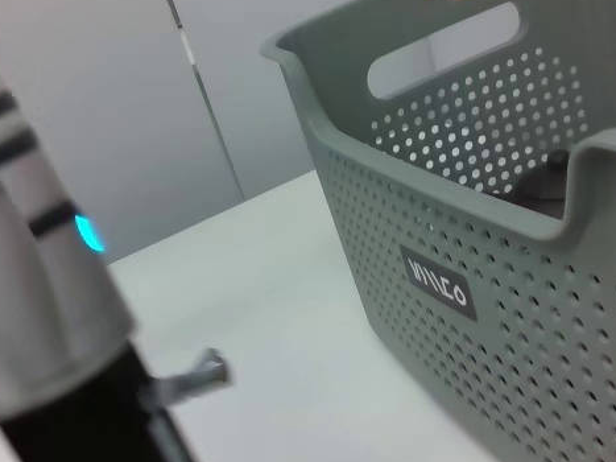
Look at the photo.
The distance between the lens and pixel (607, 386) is 26.3 centimeters.
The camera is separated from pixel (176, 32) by 78.7 centimeters.
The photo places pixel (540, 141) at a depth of 54.5 centimeters.
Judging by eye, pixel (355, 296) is 54.2 centimeters from the camera.
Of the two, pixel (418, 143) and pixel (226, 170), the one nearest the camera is pixel (418, 143).
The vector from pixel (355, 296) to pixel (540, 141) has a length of 16.0 centimeters.
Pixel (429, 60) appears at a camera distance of 84.6 centimeters.
